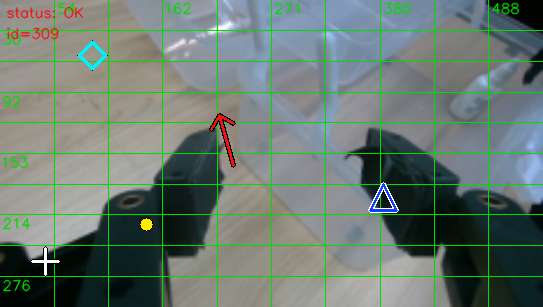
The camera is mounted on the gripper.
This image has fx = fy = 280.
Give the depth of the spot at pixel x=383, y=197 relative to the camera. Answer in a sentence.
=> The depth is 9.3 centimeters.
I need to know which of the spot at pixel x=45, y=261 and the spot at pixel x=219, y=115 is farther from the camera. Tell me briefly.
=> The spot at pixel x=219, y=115, by depth.
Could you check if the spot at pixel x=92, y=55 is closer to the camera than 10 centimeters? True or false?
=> false
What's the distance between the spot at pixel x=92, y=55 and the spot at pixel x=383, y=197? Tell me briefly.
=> 34.6 centimeters
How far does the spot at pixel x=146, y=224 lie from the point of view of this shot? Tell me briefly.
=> Approximately 6.4 centimeters.
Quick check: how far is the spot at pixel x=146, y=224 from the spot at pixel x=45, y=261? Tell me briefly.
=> approx 2.4 centimeters
